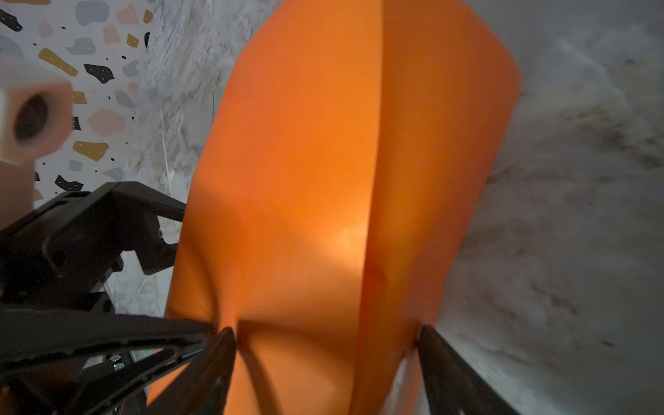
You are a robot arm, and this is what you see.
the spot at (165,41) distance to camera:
415 mm.
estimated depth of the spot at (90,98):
484 mm.
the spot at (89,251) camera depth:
135 mm.
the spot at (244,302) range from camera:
90 mm.
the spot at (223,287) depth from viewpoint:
102 mm.
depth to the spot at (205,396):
75 mm.
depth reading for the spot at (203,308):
113 mm.
